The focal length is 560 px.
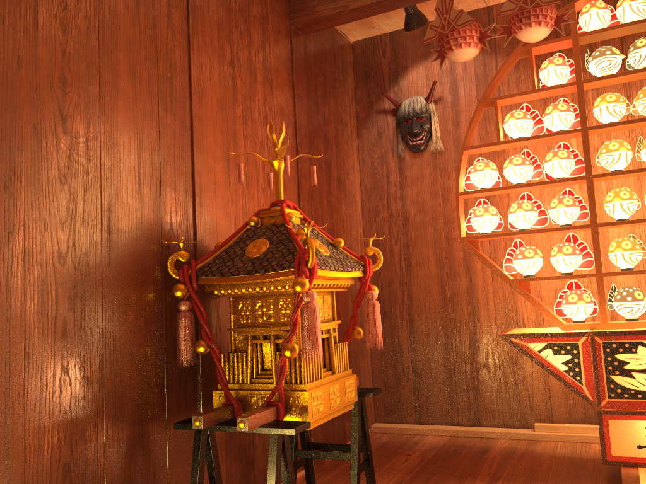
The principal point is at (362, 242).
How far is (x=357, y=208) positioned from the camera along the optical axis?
3.57 metres

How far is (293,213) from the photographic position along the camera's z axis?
2087 millimetres

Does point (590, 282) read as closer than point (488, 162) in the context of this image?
No

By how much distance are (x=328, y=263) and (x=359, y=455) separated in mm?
811

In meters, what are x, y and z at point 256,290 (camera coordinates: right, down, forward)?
(-0.36, 0.16, 1.90)

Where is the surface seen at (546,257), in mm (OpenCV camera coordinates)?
(1040, 87, 3154)

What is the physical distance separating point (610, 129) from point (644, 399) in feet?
3.86

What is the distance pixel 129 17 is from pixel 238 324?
114cm

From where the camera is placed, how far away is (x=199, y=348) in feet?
6.25

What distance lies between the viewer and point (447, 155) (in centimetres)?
343

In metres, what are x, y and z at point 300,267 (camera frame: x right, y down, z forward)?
(-0.19, 0.08, 1.76)

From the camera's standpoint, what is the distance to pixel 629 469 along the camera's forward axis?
2.23 m

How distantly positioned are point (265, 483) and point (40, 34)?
188 centimetres

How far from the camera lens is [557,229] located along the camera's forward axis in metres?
2.54

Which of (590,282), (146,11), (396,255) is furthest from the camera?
(396,255)

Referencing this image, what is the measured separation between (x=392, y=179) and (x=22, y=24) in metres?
2.32

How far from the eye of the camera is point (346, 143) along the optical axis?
11.5 feet

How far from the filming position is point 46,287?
1.54m

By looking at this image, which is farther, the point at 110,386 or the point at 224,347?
the point at 224,347

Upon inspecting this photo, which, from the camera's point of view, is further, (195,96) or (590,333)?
(590,333)

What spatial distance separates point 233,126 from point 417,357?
1804mm

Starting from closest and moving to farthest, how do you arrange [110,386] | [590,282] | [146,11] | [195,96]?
[110,386]
[146,11]
[195,96]
[590,282]

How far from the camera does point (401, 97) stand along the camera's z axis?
141 inches
